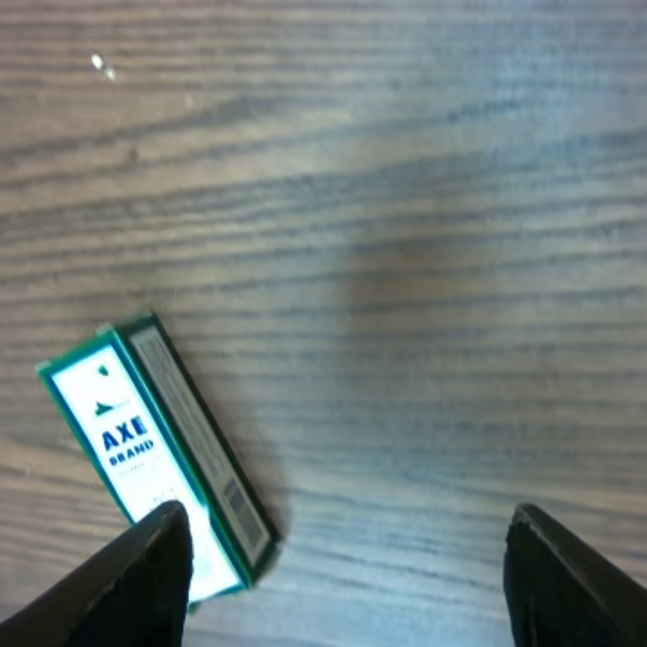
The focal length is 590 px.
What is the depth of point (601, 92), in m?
0.16
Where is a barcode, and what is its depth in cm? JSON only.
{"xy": [236, 496], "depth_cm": 19.2}
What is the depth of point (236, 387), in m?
0.20
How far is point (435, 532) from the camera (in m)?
0.20
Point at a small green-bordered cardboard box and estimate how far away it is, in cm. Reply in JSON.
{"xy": [121, 385], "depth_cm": 17.4}
